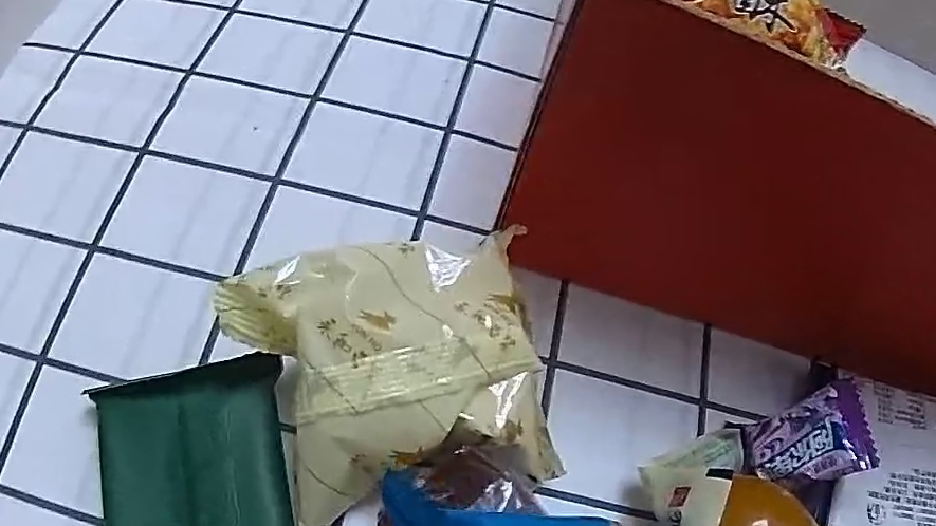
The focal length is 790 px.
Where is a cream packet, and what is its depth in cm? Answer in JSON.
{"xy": [408, 367], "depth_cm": 18.1}
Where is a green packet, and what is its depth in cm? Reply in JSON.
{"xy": [190, 492], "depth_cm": 17.7}
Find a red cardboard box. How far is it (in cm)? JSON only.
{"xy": [820, 218], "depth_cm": 18.9}
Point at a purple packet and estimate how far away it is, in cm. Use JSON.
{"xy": [814, 435], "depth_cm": 21.4}
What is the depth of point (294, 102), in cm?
24.7
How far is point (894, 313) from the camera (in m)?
0.22
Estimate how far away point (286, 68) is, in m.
0.25
